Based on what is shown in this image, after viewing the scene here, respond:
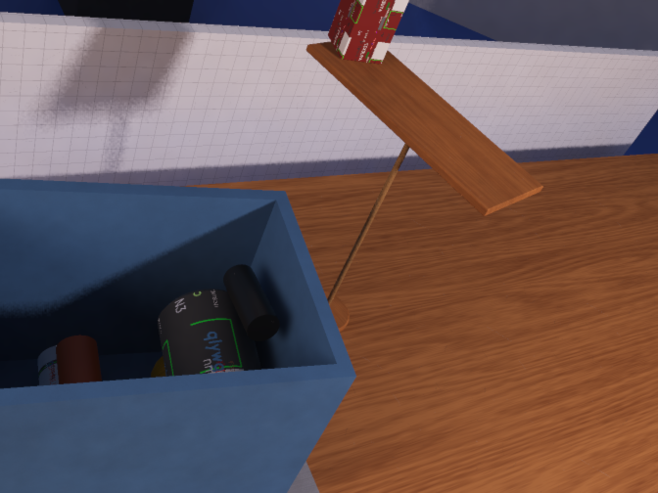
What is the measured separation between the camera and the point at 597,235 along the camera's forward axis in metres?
1.224

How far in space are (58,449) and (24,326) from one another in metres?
0.217

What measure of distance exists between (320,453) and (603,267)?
61.6cm

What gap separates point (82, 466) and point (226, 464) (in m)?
0.113

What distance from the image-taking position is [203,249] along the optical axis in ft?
2.261

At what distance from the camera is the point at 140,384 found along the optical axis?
49.4cm

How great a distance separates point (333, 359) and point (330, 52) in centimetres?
31.6

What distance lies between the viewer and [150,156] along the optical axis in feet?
3.492

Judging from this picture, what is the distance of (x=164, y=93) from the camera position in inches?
39.16

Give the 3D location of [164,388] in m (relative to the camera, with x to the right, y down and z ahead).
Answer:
(-0.107, 0.093, 0.498)

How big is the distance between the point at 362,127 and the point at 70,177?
1.487 feet

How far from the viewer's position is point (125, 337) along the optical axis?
0.749m

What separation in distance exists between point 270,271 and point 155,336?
161mm

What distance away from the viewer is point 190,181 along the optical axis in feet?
3.729

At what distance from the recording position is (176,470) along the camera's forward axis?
58.1 cm

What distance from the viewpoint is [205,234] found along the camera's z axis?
675mm

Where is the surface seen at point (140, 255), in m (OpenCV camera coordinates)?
(-0.164, 0.008, 0.670)

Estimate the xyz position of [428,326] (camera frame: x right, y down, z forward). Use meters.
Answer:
(0.124, 0.100, 0.943)
